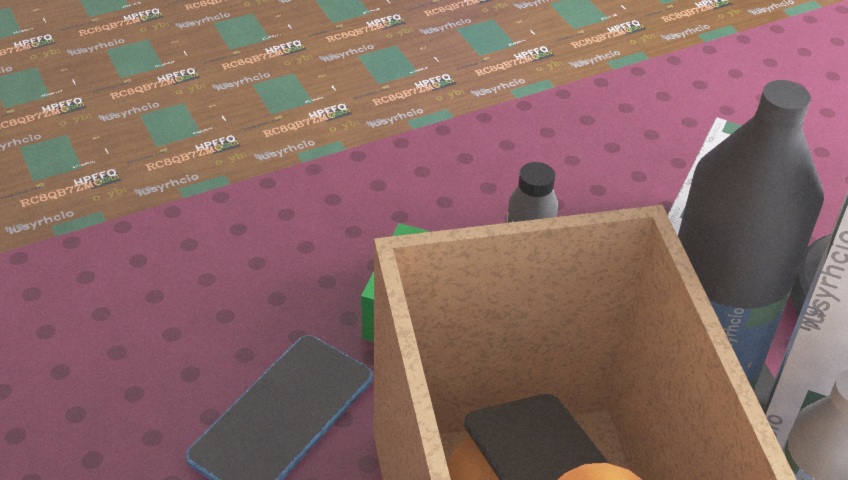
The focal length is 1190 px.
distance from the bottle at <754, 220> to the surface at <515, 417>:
216 millimeters
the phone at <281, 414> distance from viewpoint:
943 millimeters
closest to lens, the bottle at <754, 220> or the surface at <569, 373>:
the bottle at <754, 220>
